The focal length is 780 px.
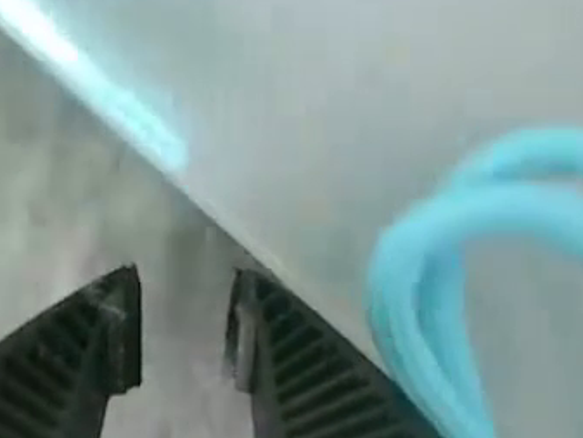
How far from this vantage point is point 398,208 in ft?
0.461

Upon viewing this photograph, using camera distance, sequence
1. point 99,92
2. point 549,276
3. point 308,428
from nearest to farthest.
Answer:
point 308,428 → point 99,92 → point 549,276

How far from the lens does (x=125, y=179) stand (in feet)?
0.432

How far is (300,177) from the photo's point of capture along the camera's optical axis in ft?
0.451

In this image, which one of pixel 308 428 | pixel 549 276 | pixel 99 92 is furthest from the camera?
pixel 549 276

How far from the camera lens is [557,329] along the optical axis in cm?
15.6

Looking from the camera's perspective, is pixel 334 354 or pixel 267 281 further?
pixel 267 281

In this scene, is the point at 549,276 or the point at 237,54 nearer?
the point at 237,54

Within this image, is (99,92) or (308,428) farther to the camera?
(99,92)

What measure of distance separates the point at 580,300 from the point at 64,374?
0.097 meters

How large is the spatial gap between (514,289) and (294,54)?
0.201 ft

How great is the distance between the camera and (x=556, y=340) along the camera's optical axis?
15.6 centimetres

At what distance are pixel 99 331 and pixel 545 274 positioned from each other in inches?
3.31

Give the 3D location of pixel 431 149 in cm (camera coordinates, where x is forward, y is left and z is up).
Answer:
(13.9, -2.4, 1.2)

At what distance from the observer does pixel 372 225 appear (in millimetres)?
141

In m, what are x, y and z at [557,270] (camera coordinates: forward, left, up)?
(0.152, -0.049, -0.009)

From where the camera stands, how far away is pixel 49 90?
12.6 cm

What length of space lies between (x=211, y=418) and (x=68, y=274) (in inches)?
1.48

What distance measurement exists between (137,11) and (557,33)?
0.232 ft

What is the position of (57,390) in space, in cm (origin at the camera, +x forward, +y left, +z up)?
(10.3, 3.1, -2.3)

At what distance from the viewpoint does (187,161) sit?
13.4 cm

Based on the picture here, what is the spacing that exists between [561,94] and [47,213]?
9.0cm

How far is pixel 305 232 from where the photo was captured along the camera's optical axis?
14.0 centimetres
